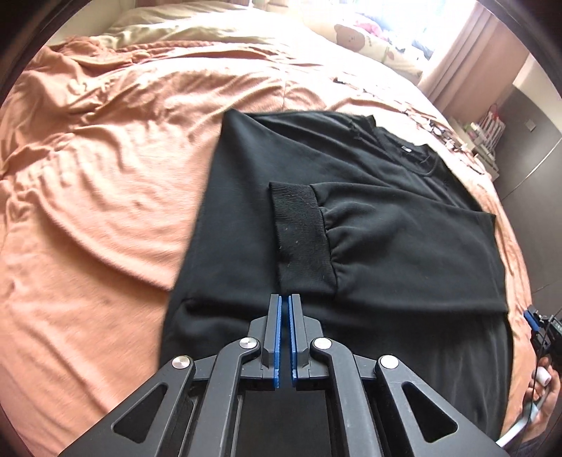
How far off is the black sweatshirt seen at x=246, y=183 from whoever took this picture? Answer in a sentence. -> I'd estimate 20.7 cm.
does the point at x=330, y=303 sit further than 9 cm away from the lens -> yes
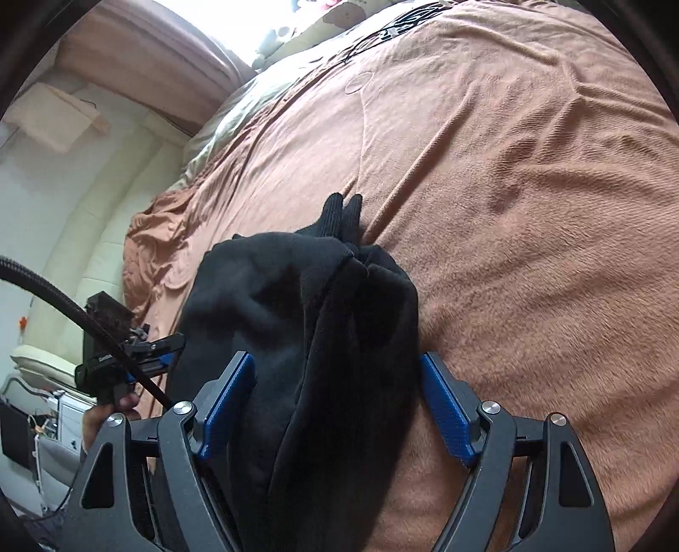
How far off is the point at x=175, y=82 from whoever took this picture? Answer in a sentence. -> I'd estimate 109.4 cm.
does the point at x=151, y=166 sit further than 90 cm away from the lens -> yes
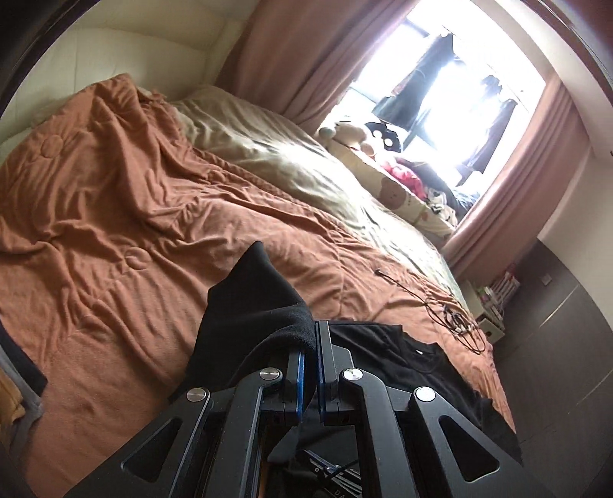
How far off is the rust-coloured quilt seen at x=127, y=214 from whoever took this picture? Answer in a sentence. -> I'd estimate 33.2 cm.
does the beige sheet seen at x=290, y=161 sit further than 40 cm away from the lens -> yes
